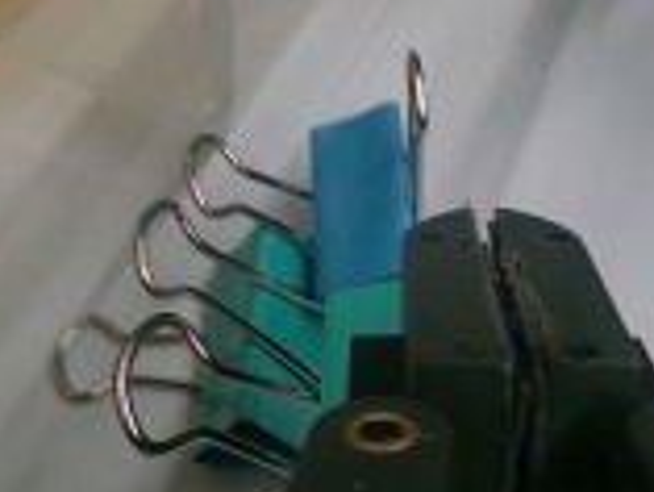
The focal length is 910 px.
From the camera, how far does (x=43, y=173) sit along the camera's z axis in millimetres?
207

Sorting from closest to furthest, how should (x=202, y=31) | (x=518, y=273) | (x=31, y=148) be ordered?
(x=518, y=273)
(x=202, y=31)
(x=31, y=148)

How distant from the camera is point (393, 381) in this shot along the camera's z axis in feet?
0.286

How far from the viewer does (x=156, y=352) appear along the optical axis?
7.20 inches

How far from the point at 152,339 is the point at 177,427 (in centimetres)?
2.0

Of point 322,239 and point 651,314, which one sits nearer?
point 322,239

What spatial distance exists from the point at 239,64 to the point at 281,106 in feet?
0.182

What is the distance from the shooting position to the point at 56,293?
19.0cm

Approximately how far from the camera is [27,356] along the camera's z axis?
182 mm

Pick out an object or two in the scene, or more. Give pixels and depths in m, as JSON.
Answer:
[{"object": "blue clip", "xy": [364, 181], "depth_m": 0.178}]

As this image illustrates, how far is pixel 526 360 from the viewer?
0.083 meters

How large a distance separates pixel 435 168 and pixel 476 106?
24 millimetres

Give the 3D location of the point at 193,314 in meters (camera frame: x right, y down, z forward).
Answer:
(-0.027, 0.014, 0.188)

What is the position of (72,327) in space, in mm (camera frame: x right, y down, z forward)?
(-50, 16, 184)

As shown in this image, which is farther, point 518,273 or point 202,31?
point 202,31

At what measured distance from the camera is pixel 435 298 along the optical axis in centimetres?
9.0

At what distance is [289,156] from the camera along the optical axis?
0.216 metres

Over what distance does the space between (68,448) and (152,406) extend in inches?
0.65
